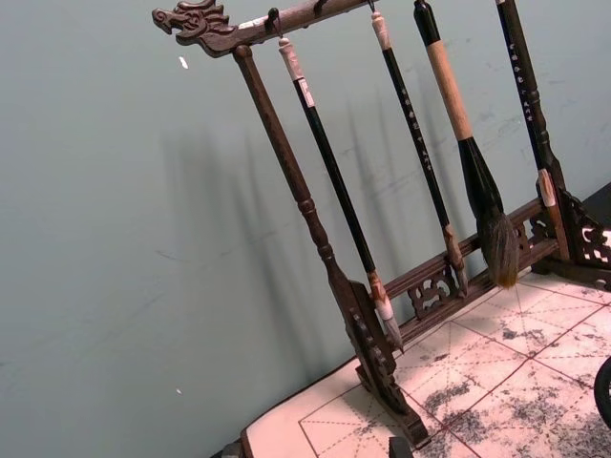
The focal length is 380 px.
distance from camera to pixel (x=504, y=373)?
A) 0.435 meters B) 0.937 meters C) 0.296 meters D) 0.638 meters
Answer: C
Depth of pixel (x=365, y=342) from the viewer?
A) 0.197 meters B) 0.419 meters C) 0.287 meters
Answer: C
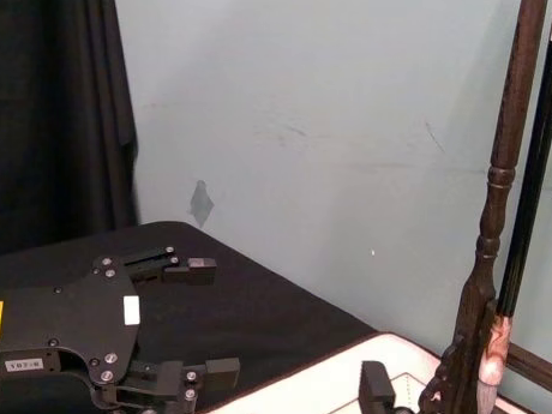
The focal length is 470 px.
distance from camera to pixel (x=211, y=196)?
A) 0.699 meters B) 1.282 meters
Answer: A
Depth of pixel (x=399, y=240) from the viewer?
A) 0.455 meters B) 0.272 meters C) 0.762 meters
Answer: A
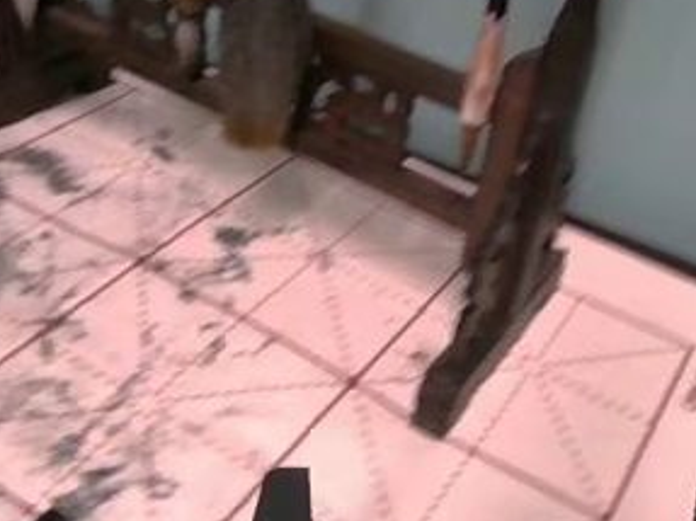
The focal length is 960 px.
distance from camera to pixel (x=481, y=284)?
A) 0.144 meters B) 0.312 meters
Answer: B
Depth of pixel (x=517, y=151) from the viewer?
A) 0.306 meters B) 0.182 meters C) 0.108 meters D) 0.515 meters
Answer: A
